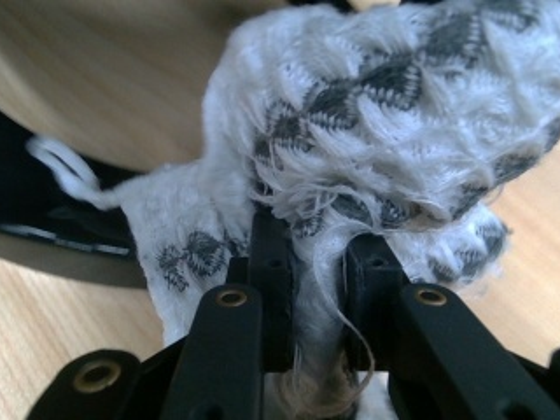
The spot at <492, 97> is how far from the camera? 80 mm
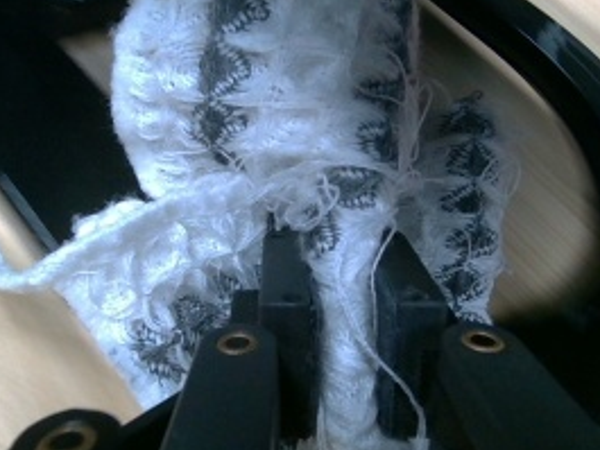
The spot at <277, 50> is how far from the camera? 97 mm
